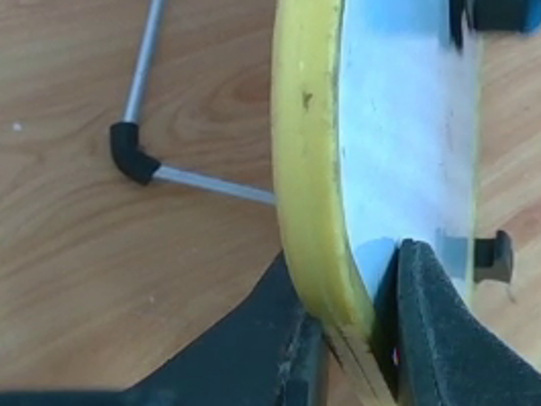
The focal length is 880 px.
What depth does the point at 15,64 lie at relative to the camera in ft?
1.089

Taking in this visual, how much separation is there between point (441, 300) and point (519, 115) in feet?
1.128

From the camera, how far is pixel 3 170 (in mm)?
316

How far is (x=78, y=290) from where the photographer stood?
312 mm

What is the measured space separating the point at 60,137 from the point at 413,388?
25.9 cm

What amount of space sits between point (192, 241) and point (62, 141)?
0.060 meters

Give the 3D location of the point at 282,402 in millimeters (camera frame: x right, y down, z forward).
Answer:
(1, 18, 81)

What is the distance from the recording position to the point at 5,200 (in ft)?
1.025

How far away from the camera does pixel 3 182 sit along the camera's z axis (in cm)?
31.4

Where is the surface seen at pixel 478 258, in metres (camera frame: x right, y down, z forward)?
(0.088, 0.023, 0.367)

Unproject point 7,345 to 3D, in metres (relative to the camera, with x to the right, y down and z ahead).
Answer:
(-0.083, 0.045, 0.296)

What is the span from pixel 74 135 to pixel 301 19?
0.255m

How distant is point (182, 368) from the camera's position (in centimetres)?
9.1

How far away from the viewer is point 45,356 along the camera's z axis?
0.300 meters

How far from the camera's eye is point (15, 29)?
337 millimetres

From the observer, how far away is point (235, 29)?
0.377 meters
